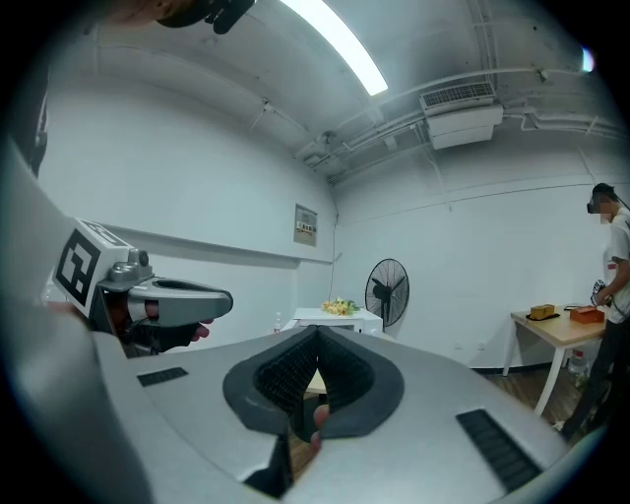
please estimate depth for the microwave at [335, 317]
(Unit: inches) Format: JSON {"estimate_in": 28.7}
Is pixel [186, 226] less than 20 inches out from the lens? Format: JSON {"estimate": false}
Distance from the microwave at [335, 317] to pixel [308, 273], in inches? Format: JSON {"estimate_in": 55.3}
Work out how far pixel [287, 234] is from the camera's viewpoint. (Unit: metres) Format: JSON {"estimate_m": 1.829}
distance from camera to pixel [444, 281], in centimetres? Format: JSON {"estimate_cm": 142.1}
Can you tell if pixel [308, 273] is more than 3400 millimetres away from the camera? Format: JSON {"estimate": false}
